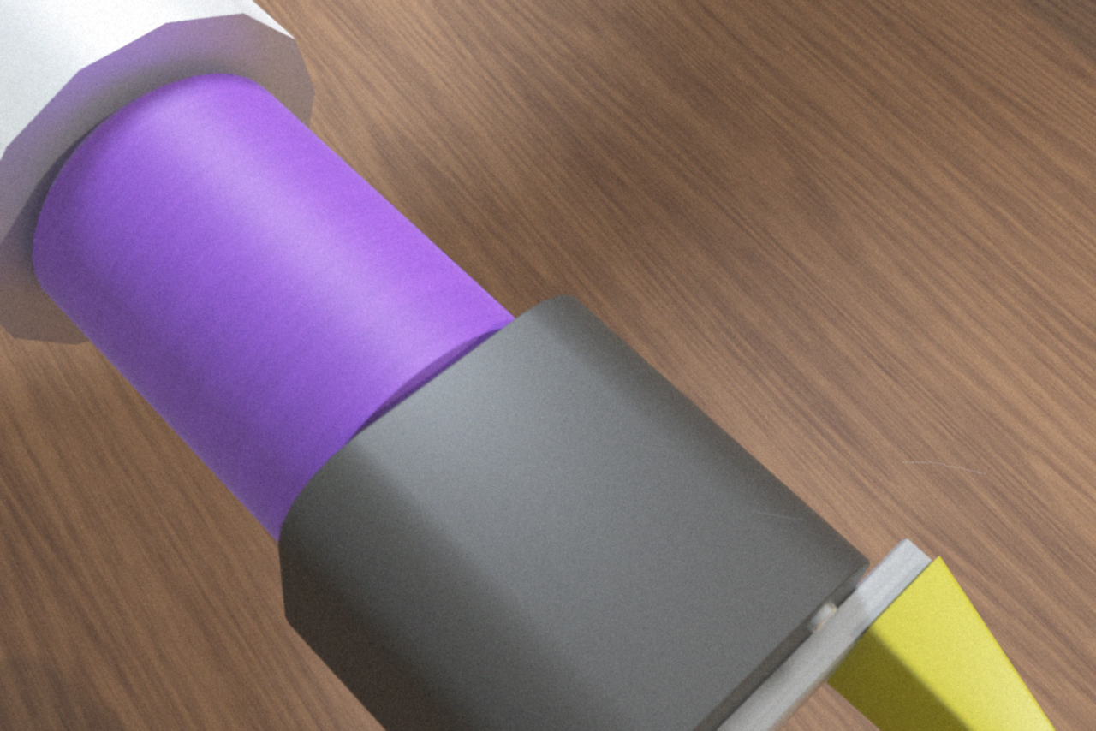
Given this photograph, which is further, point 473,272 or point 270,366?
point 473,272

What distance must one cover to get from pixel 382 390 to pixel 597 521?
0.126ft

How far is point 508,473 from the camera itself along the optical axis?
205 millimetres

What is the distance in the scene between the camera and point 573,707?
7.40 inches

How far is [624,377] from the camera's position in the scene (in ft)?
0.71

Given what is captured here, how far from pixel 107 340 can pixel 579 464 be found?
0.09 meters

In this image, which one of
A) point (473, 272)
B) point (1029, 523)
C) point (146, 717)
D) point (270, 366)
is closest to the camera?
point (270, 366)

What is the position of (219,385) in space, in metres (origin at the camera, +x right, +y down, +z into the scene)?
(-0.051, 0.003, 0.222)

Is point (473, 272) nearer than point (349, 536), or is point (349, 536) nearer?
point (349, 536)

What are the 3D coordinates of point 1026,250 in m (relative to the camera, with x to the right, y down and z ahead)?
(0.137, -0.033, 0.405)

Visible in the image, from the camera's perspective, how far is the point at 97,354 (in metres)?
0.38

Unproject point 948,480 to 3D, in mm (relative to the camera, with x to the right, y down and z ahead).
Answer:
(102, 29, 362)

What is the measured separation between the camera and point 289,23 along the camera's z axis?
45.7cm

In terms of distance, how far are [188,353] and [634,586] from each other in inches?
3.19

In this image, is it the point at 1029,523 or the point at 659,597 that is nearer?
the point at 659,597

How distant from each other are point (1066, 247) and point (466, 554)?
0.27 m

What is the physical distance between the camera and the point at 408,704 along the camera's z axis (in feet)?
0.68

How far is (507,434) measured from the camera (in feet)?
0.68

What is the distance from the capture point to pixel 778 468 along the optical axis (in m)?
0.36

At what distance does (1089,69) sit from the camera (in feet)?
1.47

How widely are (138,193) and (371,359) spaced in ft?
0.17

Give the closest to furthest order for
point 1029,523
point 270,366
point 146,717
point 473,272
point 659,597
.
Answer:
point 659,597 → point 270,366 → point 146,717 → point 1029,523 → point 473,272
